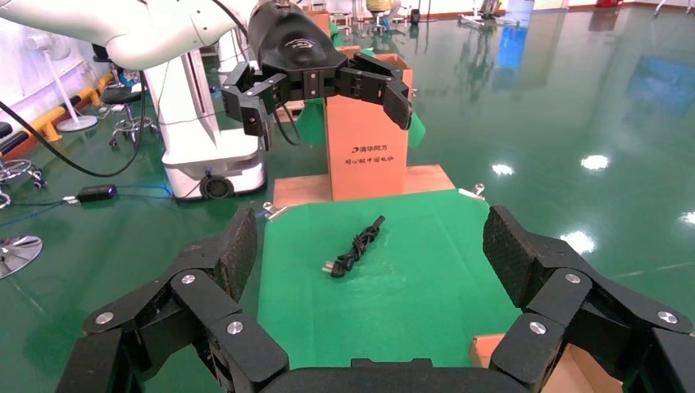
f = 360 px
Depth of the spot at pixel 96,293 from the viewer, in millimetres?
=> Looks like 1447 millimetres.
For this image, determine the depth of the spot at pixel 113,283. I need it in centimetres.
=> Depth: 148.7 centimetres.
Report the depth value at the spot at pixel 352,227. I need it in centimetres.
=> That's 86.7 centimetres.
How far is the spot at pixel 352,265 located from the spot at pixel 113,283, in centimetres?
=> My estimate is 125.4 centimetres.
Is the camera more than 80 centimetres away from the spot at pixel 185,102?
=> Yes
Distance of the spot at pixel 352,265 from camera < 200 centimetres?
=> Yes
